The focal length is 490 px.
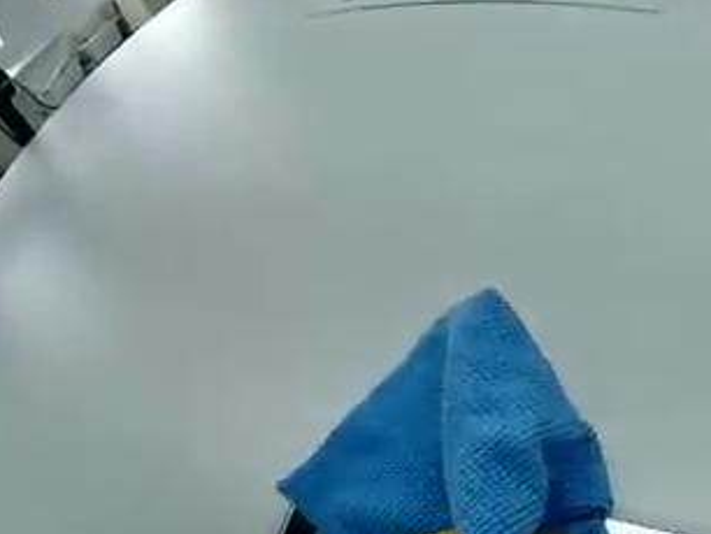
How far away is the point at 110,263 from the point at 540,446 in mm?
277

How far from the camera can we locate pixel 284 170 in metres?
0.270

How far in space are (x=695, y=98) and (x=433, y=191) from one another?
154 mm

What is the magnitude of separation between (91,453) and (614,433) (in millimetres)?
228

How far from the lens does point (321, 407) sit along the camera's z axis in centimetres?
17.4

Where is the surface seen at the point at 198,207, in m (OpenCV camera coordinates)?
(-0.094, -0.036, 0.281)

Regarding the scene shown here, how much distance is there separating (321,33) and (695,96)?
292 millimetres

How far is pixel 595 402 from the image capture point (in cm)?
13.8

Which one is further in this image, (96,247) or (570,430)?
(96,247)

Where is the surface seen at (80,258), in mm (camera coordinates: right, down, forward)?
(-196, -11, 307)

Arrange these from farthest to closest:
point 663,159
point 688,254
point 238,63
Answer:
1. point 238,63
2. point 663,159
3. point 688,254

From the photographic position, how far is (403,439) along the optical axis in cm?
12.5

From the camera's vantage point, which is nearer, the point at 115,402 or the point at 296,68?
the point at 115,402

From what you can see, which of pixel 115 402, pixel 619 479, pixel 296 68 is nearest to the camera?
pixel 619 479

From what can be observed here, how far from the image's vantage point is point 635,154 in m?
0.195

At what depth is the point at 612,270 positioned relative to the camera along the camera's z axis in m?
0.164

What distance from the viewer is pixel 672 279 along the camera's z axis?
153mm

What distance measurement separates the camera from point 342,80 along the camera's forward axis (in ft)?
1.033

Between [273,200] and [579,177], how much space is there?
15.3 centimetres

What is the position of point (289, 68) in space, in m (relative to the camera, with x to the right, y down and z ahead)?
(-0.056, -0.152, 0.356)

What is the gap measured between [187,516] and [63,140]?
1.650 ft

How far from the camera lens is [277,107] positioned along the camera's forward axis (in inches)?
12.63

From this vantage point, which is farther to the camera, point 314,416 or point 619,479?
point 314,416
